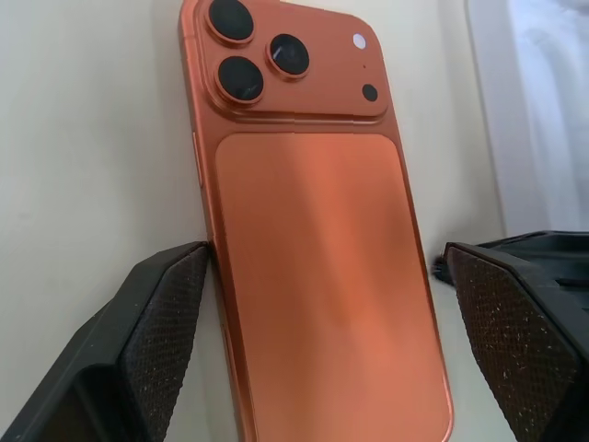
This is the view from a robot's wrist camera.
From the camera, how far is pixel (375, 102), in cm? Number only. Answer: 12.1
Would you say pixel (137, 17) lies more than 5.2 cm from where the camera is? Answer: yes
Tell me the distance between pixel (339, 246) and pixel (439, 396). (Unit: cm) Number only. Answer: 6.1
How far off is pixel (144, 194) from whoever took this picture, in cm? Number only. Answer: 9.4
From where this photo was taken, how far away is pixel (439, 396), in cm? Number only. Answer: 11.7
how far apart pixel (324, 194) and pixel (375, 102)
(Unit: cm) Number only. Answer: 4.0
